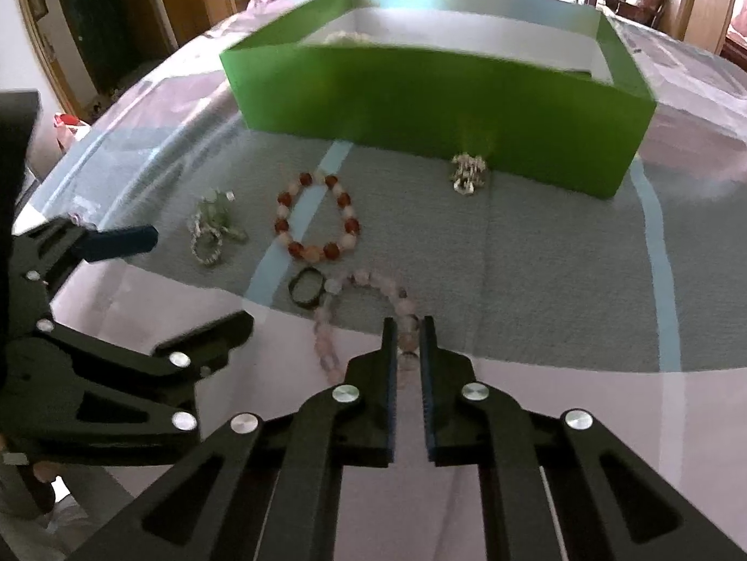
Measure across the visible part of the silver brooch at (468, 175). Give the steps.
Real size: about 2.3 cm
Edge pixels: (468, 195), (469, 155)
Size in pixels = sqrt((469 - 468)^2 + (195 - 155)^2) = 40 px
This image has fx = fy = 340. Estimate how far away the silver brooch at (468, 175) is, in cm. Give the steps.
Distance from the camera = focal length * real size / size in pixels = 340 * 2.3 / 40 = 19.5 cm
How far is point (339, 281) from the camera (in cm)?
15.7
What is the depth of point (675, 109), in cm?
25.0
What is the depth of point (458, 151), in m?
0.19
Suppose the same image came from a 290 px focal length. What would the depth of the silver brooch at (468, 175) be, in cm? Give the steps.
Distance from the camera = focal length * real size / size in pixels = 290 * 2.3 / 40 = 16.7 cm
